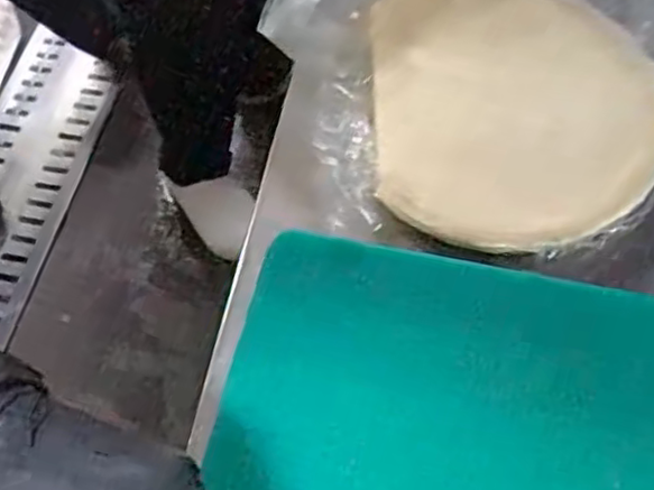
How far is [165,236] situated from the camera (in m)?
1.42

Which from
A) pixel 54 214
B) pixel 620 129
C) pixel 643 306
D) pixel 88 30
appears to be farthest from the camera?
pixel 54 214

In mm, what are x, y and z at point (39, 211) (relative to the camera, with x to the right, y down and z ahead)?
(-560, -66, 1448)

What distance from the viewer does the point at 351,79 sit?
42.5cm

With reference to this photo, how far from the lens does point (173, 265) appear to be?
141.0cm

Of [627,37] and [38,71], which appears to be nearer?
[627,37]

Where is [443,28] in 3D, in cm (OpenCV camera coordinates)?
(6.8, -12.6, 43.3)

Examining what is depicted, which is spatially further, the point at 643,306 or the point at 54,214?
the point at 54,214

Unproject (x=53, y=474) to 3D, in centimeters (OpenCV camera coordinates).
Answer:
(-8.2, 6.9, 22.2)

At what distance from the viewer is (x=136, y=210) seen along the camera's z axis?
1.44 meters

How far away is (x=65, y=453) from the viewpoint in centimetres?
22.7

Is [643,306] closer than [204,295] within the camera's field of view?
Yes

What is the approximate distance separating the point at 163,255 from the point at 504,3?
1.07 metres

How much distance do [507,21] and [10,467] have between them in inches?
13.63

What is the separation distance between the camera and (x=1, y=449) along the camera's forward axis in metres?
0.22

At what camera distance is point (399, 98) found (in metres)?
0.41

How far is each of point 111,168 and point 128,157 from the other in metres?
0.04

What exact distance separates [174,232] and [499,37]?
1.07 metres

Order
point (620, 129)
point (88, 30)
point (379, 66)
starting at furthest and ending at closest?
point (88, 30), point (379, 66), point (620, 129)

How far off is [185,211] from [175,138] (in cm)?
15.2

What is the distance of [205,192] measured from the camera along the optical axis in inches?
54.54

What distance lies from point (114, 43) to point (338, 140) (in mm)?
1095

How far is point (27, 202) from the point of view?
1.46 meters
